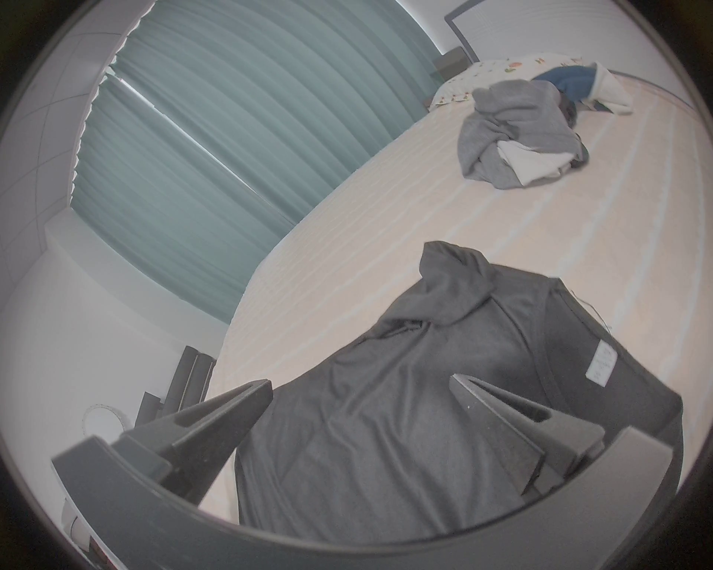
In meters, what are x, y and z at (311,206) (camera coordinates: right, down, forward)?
(-0.340, -0.599, 1.399)

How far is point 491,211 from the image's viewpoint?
0.784 ft

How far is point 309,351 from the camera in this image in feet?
1.107

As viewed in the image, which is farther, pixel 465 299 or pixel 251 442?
pixel 251 442

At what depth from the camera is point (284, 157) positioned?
114.4 centimetres

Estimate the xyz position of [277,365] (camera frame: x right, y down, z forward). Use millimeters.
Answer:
(-171, 175, 384)

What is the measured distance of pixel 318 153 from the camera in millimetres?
1158

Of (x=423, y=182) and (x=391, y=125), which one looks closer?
(x=423, y=182)

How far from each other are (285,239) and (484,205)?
46.34 inches

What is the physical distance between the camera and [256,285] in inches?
38.88

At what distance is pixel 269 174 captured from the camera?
1204mm

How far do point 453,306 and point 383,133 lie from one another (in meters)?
1.425

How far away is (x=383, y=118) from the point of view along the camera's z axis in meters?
1.055

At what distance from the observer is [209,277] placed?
1689 mm

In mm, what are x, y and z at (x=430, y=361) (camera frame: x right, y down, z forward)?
(78, 81, 188)

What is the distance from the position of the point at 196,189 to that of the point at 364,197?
1468 mm

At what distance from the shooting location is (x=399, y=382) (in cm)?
19.7

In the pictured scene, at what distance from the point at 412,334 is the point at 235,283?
2049 millimetres

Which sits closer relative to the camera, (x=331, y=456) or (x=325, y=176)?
(x=331, y=456)

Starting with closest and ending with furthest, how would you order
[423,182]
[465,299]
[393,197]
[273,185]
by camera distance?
[465,299]
[423,182]
[393,197]
[273,185]

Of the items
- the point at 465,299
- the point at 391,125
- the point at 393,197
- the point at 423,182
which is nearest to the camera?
the point at 465,299

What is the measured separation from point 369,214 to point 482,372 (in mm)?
459

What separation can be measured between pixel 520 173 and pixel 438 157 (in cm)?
30.0
